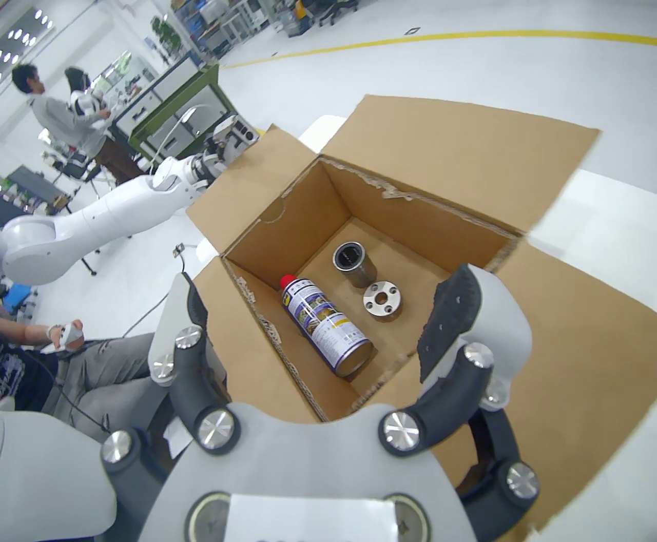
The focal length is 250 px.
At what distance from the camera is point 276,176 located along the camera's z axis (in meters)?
0.417

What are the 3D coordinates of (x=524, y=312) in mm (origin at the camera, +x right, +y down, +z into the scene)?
(150, 39, 170)

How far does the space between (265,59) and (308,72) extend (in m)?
1.503

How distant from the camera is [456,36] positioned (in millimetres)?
1851

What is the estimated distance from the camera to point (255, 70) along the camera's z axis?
3620mm

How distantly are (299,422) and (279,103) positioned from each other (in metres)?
3.105

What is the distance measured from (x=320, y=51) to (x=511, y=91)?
255.6 cm

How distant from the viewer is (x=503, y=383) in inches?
2.75

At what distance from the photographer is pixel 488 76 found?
57.57 inches

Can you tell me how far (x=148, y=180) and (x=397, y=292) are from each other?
1.692ft

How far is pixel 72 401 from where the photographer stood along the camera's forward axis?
0.636 meters

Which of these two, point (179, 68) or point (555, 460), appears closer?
point (555, 460)

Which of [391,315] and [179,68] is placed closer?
[391,315]

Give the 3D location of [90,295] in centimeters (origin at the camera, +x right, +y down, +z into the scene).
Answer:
(-220.6, 34.1, 223.6)

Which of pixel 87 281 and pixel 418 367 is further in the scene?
pixel 87 281

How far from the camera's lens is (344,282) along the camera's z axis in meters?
0.443

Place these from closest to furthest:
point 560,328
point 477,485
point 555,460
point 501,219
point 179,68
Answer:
point 477,485 < point 555,460 < point 560,328 < point 501,219 < point 179,68

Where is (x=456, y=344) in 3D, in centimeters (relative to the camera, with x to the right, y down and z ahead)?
(4.2, 2.6, 7.4)

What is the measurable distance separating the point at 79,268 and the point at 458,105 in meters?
3.802

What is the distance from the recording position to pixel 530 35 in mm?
1471

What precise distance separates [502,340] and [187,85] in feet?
6.571

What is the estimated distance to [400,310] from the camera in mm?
364

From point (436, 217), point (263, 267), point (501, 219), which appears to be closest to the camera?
point (501, 219)
